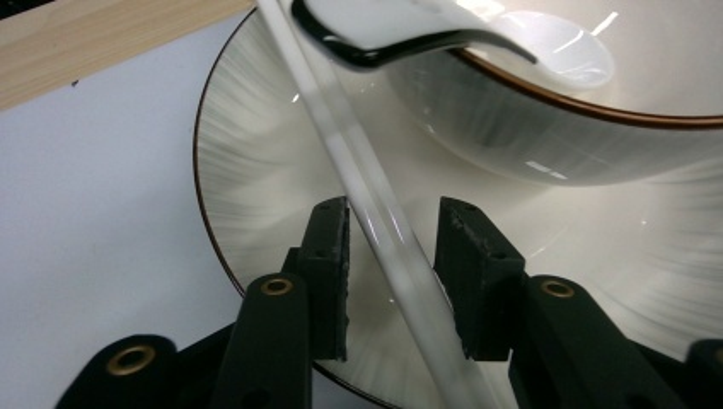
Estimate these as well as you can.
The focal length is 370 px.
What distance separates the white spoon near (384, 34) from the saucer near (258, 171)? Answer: About 8.9 cm.
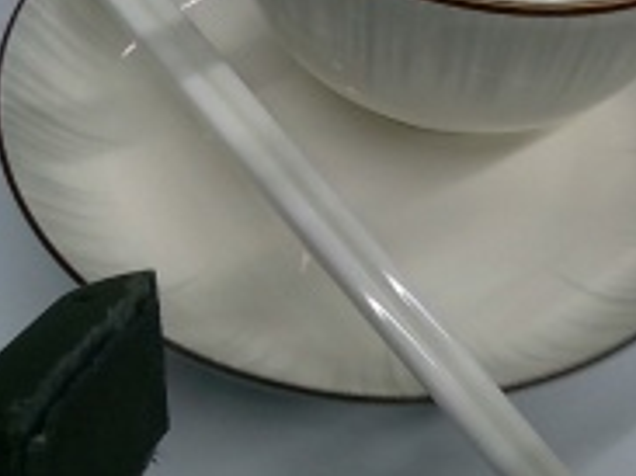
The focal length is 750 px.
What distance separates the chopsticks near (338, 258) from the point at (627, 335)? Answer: About 5.8 cm.
